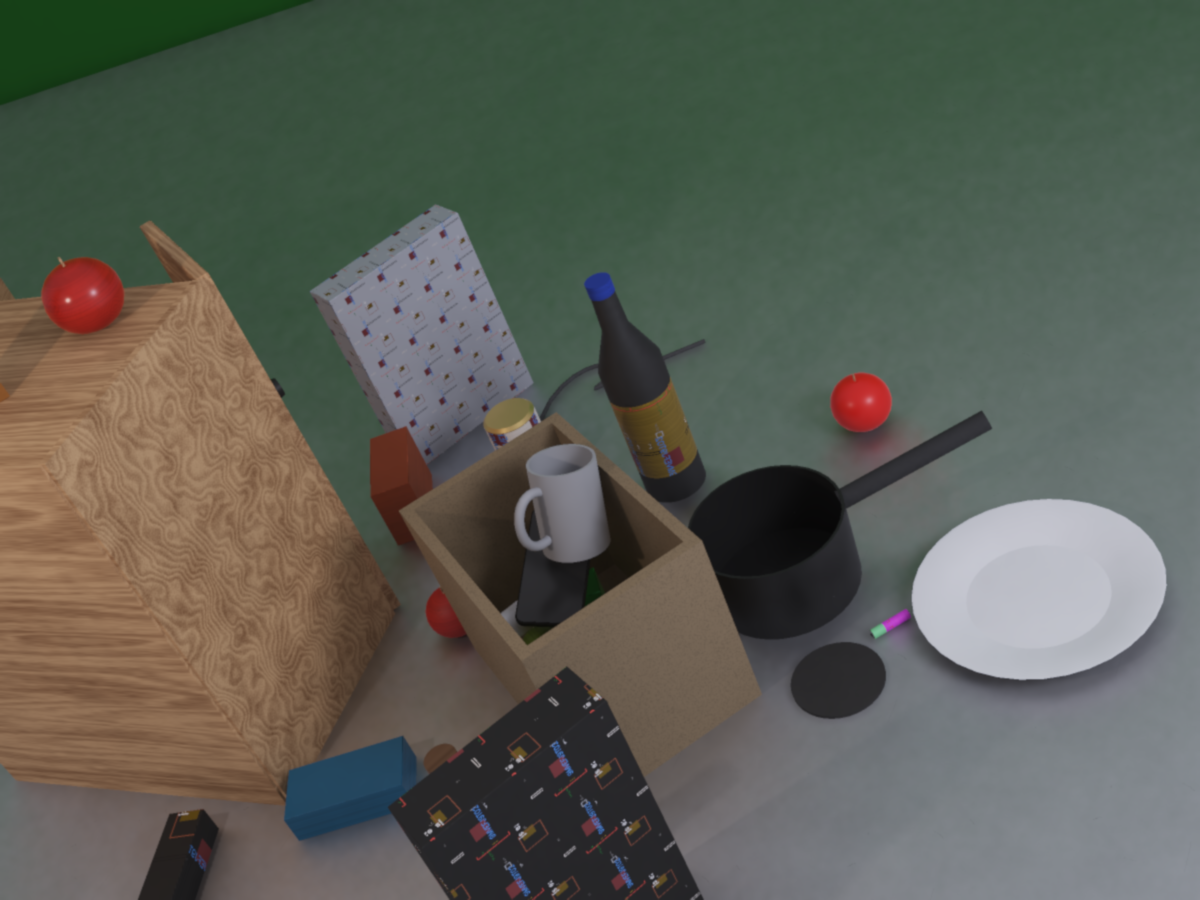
1. Which has the larger depth value, the mug at (565, 504) or the spot at (492, 303)?
1. the mug at (565, 504)
2. the spot at (492, 303)
2
2. What depth does the camera see the bottle at (644, 400) at?
1. 0.4 metres
2. 0.8 metres
3. 3.6 metres
4. 1.7 metres
4
3. What is the true 3D distance from the bottle at (644, 400) to the coaster at (838, 680)?
1. 0.4 metres
2. 0.2 metres
1
